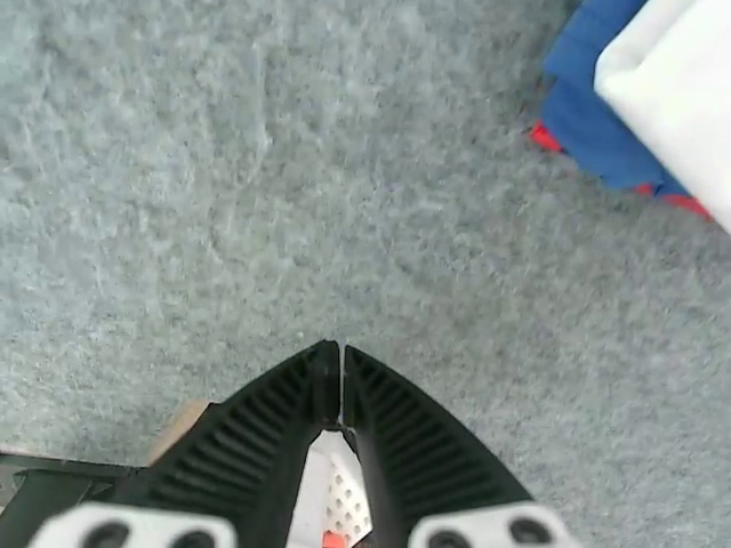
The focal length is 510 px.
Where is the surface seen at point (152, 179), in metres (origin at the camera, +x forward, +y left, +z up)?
(0.197, 0.086, 0.036)

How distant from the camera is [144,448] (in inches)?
10.55

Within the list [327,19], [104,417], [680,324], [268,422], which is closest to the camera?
[268,422]

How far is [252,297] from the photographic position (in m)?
0.221

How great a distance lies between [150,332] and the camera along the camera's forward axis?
23.3cm

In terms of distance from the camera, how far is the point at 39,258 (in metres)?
0.216

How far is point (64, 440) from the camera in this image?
26.8 centimetres

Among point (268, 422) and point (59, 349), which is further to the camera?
point (59, 349)

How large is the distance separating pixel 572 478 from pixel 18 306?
0.278m

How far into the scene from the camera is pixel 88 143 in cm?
19.1

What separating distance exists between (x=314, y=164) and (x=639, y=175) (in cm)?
11.1

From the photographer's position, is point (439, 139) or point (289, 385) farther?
point (439, 139)

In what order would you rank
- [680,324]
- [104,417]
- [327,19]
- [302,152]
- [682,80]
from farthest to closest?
[104,417] → [680,324] → [302,152] → [327,19] → [682,80]

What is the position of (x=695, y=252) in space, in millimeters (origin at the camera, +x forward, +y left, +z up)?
(204, -126, 9)

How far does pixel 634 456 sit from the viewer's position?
25.9 centimetres

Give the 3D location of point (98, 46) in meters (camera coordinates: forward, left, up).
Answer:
(0.175, 0.094, 0.078)

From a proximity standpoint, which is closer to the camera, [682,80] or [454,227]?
[682,80]

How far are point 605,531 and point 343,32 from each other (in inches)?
11.31

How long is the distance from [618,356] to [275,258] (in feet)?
0.511

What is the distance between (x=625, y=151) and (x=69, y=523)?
0.168m

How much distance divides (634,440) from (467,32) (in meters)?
0.205

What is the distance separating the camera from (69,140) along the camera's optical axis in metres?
0.191

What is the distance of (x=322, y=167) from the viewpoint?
19.3cm
